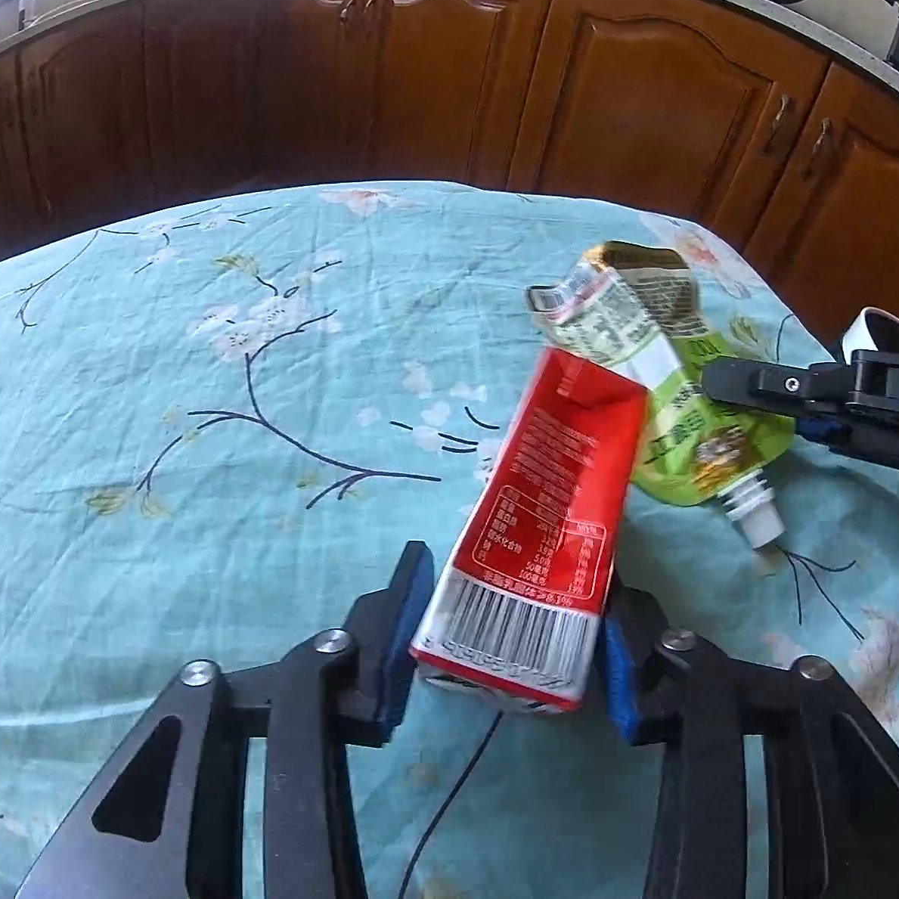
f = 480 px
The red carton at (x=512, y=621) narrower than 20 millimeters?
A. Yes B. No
B.
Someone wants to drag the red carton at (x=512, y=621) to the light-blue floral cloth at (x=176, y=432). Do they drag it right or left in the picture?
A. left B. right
A.
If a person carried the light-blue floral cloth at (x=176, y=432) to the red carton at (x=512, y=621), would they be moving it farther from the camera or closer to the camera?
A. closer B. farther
A.
